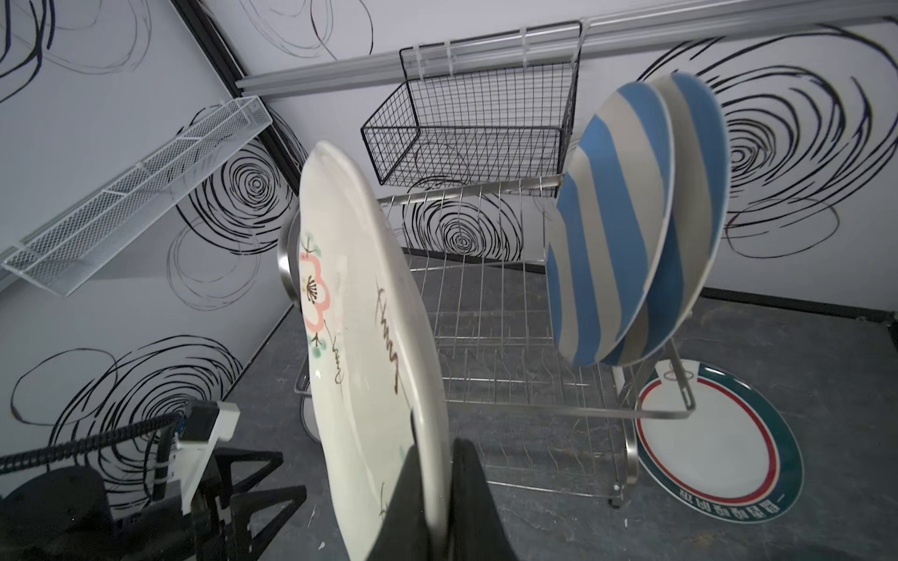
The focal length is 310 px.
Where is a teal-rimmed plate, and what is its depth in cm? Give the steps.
Location: (719, 451)
Edges: (682, 502), (766, 398)
Size in the image = √((766 - 682)² + (502 - 398)²) = 134 px
Actual size ≈ 18.9 cm
Distance from the camera = focal length · actual size / size in the image = 310 · 18.9 / 134 = 43.7 cm
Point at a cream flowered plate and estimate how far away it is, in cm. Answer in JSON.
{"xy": [359, 340], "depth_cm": 16.0}
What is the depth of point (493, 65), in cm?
44.4
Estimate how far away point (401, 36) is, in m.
0.502
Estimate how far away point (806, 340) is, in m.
0.495
